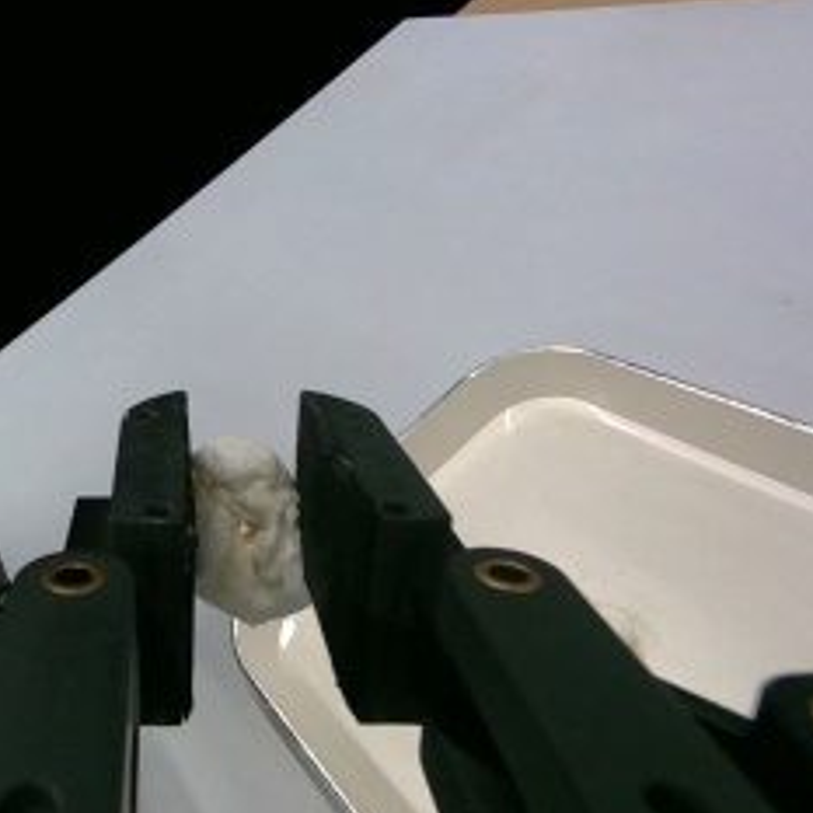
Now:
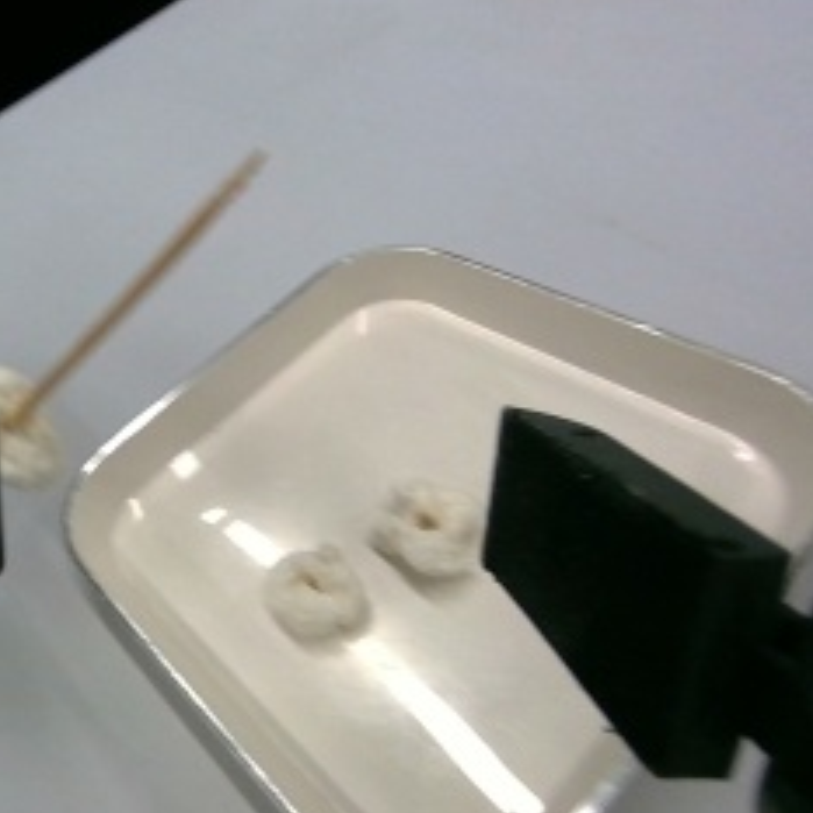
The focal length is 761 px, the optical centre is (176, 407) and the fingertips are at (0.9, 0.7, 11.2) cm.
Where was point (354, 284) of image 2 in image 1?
[499, 384]
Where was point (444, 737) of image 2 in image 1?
out of view
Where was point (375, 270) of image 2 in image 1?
[520, 370]
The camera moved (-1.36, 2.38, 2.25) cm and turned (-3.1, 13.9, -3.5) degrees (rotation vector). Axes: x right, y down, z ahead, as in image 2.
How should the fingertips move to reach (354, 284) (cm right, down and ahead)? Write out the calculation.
Match in image 1: (499, 384)
Lens distortion: small
Without the rotation = (499, 384) rotated by (3.1, -13.9, 3.5) degrees = (300, 359)
Shift in y = 359 - 284 = 75 px
Pixels from centre = 359 - 407 = -48 px
Depth = (focal length · move down - pixels from centre · move ahead) / shift = (761 · 2.38 - (-48) · 2.25) / 75 = (1811.18 - (-108)) / 75 = 1919.18 / 75 = 25.6 cm
Right of the camera = (x - centre x) · depth / focal length = (354 - 176) · 25.6 / 761 = 6.0 cm
Down from the camera = (y - centre y) · depth / focal length = (284 - 407) · 25.6 / 761 = -4.1 cm
From the fingertips = (right, down, depth) - fingertips = (6.0, -4.1, 25.6) - (0.9, 0.7, 11.2) = (5.1, -4.8, 14.4) cm
If I closed now, would that point be between the fingertips? no
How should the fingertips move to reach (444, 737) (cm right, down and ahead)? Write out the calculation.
Match in image 1: out of view, so can't triangulate
Estimated depth ≈ 16.2 cm
Right of the camera = (x - centre x) · depth / focal length = (444 - 176) · 16.2 / 761 = 5.7 cm
Down from the camera = (y - centre y) · depth / focal length = (737 - 407) · 16.2 / 761 = 7.0 cm
From the fingertips = (right, down, depth) - fingertips = (5.7, 7.0, 16.2) - (0.9, 0.7, 11.2) = (4.8, 6.3, 5.0) cm
If I closed now, would that point be between the fingertips? no
